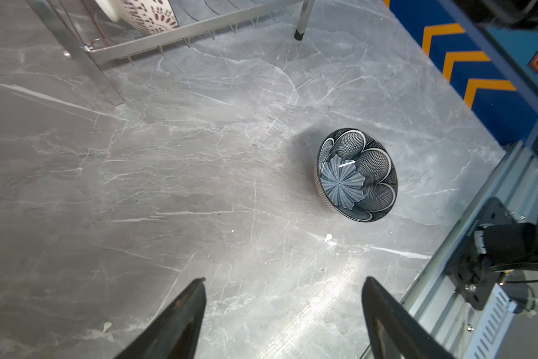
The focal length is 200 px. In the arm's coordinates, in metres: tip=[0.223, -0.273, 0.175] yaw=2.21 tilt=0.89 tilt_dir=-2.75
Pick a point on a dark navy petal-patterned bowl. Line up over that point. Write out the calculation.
Dark navy petal-patterned bowl: at (357, 174)
Going straight down, the gripper lands at: (245, 273)
Error right in the image: about 0.153 m
Error up in the image: about 0.124 m
Image right, in the arm's axes = (cos(yaw), sin(yaw)) = (cos(2.21), sin(2.21)) = (-0.597, 0.803)
Image up, in the arm's axes = (-sin(yaw), cos(yaw)) = (-0.803, -0.597)
Move = error right * image right + error up * image up = 0.153 * (-0.597, 0.803) + 0.124 * (-0.803, -0.597) = (-0.191, 0.049) m
Target = tip + move = (0.223, -0.273) + (-0.191, 0.049) = (0.032, -0.224) m
Distance to move = sqrt((-0.191)^2 + 0.049^2) = 0.197 m
Lined up before moving (within 0.02 m)? 0.197 >= 0.02, so no
